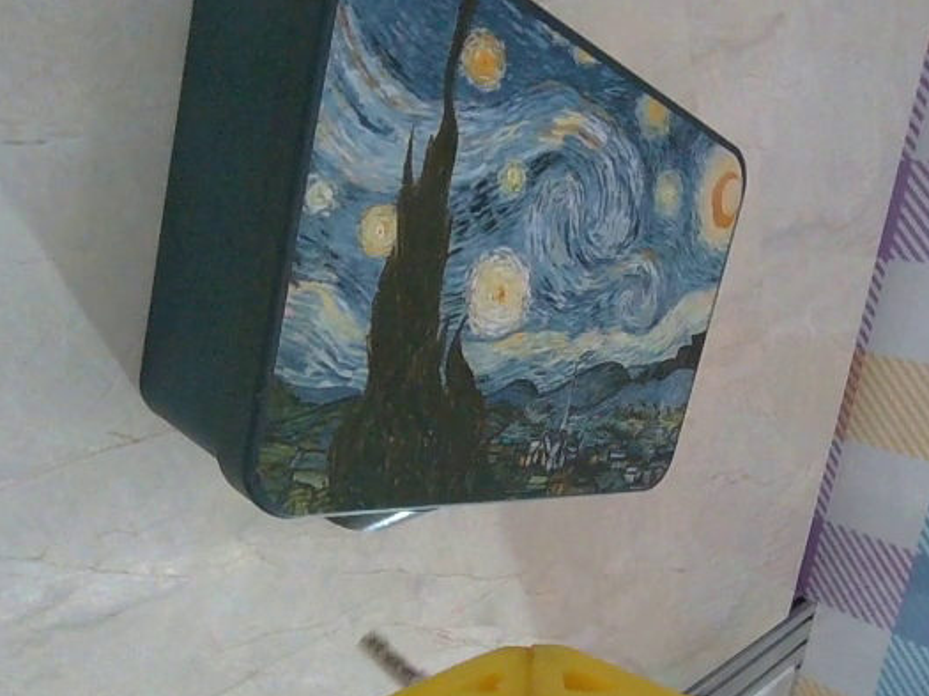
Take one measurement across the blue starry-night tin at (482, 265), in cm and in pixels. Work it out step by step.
True size ≈ 18.3 cm
Edges: (165, 222), (716, 298)
Size in pixels = √((716 − 165)² + (298 − 222)²) = 556 px
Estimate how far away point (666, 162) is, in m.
0.22
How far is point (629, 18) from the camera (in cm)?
29.6
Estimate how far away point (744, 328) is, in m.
0.45
